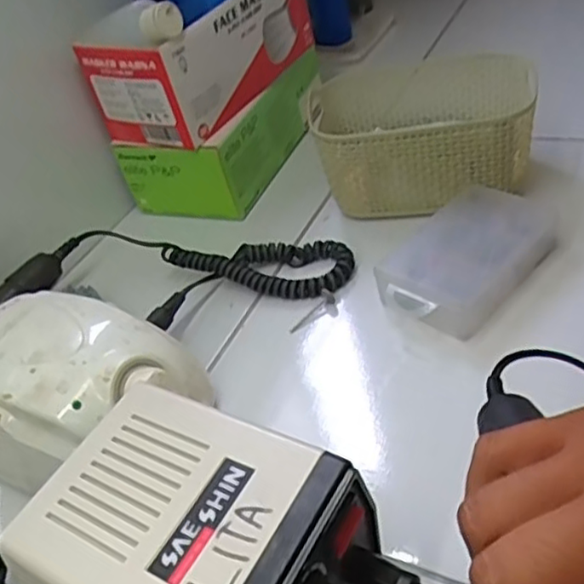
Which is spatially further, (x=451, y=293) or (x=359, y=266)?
(x=359, y=266)

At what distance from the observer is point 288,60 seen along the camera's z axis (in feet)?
1.958

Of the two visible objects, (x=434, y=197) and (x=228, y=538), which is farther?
(x=434, y=197)

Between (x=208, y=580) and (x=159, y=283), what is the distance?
30.2 centimetres

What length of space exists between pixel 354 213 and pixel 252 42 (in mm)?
170

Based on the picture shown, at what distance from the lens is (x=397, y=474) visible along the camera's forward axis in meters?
0.441

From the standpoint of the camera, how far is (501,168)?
47.9 cm

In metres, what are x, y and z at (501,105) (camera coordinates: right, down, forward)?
(0.178, -0.158, 0.551)

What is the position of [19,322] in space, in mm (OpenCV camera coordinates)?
(-163, 18, 390)

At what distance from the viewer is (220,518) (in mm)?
261

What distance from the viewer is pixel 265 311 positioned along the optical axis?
1.568 feet

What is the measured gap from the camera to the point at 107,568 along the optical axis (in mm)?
255

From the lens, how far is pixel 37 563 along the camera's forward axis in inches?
10.39

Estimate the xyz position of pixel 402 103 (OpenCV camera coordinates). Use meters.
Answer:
(0.097, -0.166, 0.572)

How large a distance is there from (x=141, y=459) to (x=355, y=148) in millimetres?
284

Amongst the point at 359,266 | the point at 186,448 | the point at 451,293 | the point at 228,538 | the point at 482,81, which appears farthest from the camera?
the point at 482,81

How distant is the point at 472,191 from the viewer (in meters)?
0.482

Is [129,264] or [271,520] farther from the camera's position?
[129,264]

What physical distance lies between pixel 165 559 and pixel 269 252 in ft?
0.949

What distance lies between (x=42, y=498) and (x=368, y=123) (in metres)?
0.420

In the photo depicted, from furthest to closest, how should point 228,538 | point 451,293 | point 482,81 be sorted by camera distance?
point 482,81, point 451,293, point 228,538

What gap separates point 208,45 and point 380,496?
35.9 centimetres

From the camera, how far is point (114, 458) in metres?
0.295
